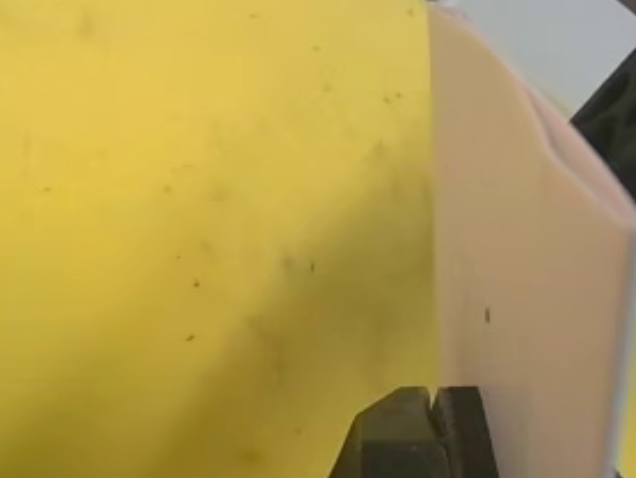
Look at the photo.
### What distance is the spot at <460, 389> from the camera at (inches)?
3.2

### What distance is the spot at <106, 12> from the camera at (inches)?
10.8

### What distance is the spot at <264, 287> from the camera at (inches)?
8.9

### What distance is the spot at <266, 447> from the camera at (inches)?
7.6

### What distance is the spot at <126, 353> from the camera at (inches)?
7.6

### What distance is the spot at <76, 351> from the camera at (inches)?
7.4

